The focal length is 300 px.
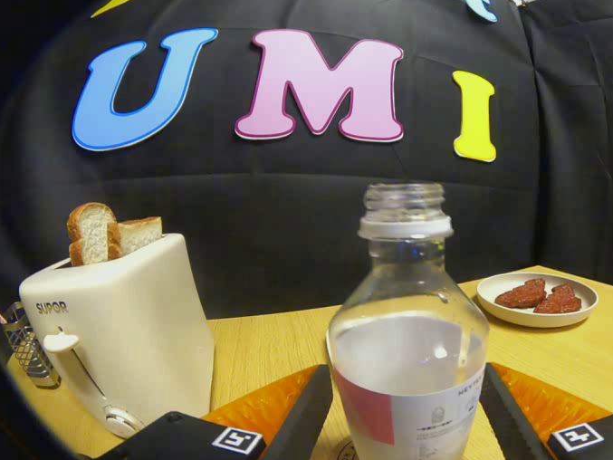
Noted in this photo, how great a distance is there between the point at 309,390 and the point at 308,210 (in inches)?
17.31

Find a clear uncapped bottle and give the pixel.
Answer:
(407,346)

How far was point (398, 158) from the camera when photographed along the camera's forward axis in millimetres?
589

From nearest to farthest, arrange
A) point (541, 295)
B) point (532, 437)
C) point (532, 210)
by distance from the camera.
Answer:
point (532, 437) < point (541, 295) < point (532, 210)

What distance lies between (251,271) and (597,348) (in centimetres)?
54.4

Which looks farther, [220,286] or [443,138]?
[443,138]

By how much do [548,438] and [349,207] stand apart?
53.3 cm

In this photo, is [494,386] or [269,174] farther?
[269,174]

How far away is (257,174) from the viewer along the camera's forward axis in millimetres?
506

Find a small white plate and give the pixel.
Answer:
[538,310]

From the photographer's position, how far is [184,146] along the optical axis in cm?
46.1

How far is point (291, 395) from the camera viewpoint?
114 mm

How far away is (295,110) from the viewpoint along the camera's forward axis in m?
0.513

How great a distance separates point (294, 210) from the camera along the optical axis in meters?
0.531

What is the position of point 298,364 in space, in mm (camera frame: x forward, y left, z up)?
(310, 20, -172)

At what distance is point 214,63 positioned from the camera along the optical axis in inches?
17.84

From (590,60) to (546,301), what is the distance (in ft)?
3.506

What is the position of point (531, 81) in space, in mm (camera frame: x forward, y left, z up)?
(727, -747, 669)

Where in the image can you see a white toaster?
(121,337)

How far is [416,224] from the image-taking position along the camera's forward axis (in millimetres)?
96
